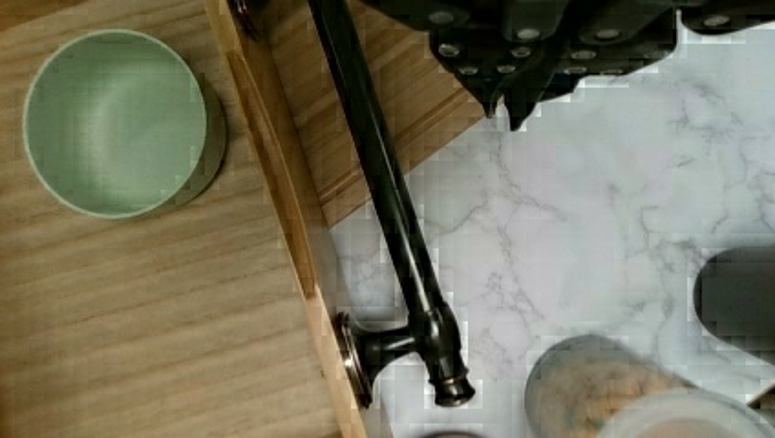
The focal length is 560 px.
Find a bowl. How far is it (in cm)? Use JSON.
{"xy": [114, 125], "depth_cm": 38.4}
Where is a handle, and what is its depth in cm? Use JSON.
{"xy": [384, 192], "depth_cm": 32.2}
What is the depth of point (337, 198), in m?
0.40
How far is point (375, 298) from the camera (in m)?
0.41
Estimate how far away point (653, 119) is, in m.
0.41
